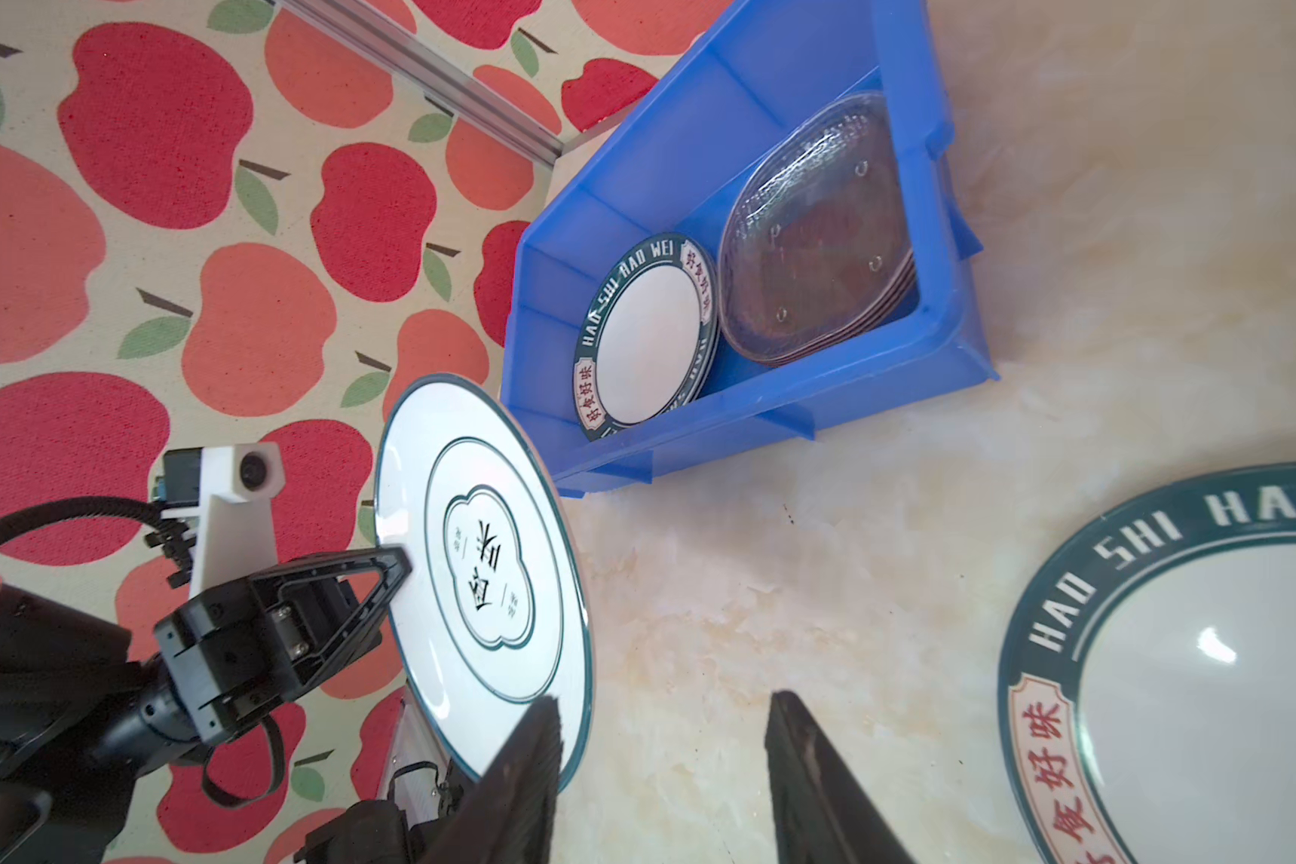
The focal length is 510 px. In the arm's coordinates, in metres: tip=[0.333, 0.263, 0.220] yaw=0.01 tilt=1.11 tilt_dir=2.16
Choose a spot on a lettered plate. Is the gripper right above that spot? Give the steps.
Lettered plate: pixel (1189, 657)
Going straight down, the gripper lands at: (991, 677)
Offset right in the image ≈ 0.061 m
Offset up in the image ≈ 0.006 m
Image right, in the arm's axes = (cos(yaw), sin(yaw)) = (cos(0.01), sin(0.01)) = (1.000, 0.010)
Image up, in the arm's axes = (-sin(yaw), cos(yaw)) = (-0.010, 1.000)
Move = offset right * image right + offset up * image up = 0.061 * (1.000, 0.010) + 0.006 * (-0.010, 1.000) = (0.061, 0.007) m
Goal = tip + move = (0.333, 0.263) + (0.061, 0.007) = (0.394, 0.270) m
Distance to move = sqrt(0.061^2 + 0.007^2) = 0.061 m
Lined up (within 0.02 m)? 0.061 >= 0.02, so no
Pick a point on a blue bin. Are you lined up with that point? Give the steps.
Blue bin: pixel (782, 58)
Going straight down, the gripper lands at: (991, 677)
Offset right in the image ≈ -0.028 m
Offset up in the image ≈ 0.342 m
Image right, in the arm's axes = (cos(yaw), sin(yaw)) = (cos(0.01), sin(0.01)) = (1.000, 0.010)
Image up, in the arm's axes = (-sin(yaw), cos(yaw)) = (-0.010, 1.000)
Move = offset right * image right + offset up * image up = -0.028 * (1.000, 0.010) + 0.342 * (-0.010, 1.000) = (-0.031, 0.342) m
Goal = tip + move = (0.333, 0.263) + (-0.031, 0.342) = (0.302, 0.605) m
Distance to move = sqrt((-0.031)^2 + 0.342^2) = 0.343 m
Lined up (within 0.02 m)? 0.343 >= 0.02, so no
